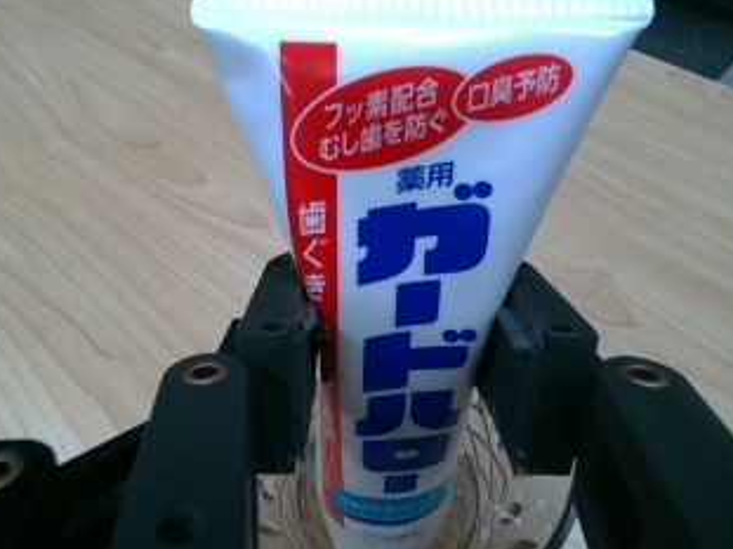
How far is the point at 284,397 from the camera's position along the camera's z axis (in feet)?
0.248

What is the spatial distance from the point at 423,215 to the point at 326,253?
0.015 meters

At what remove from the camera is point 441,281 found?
0.076m

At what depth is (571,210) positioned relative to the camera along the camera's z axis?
254 mm

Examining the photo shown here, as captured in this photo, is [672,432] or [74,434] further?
[74,434]

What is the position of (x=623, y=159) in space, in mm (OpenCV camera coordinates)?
(134, -61, 271)

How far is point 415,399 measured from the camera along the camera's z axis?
9.0cm

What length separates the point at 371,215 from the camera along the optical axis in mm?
69

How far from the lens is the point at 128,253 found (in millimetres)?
251

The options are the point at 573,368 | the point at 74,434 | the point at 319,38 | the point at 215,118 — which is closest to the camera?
the point at 319,38

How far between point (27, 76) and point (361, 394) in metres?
0.364

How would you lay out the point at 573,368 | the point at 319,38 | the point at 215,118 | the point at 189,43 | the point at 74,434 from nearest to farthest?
1. the point at 319,38
2. the point at 573,368
3. the point at 74,434
4. the point at 215,118
5. the point at 189,43

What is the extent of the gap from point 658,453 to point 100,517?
66 mm

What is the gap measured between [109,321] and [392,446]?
0.601 ft

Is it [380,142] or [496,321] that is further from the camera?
[496,321]

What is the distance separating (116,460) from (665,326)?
22.2 centimetres

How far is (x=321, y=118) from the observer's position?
61 millimetres

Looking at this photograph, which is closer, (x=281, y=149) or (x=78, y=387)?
(x=281, y=149)

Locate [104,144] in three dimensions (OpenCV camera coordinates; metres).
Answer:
(-0.152, -0.076, 0.293)

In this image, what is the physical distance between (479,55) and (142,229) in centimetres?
23.9

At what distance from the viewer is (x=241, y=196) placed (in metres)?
0.268

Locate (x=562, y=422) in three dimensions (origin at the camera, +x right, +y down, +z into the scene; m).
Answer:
(0.030, 0.023, 0.079)

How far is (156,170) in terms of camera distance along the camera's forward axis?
28.1 centimetres
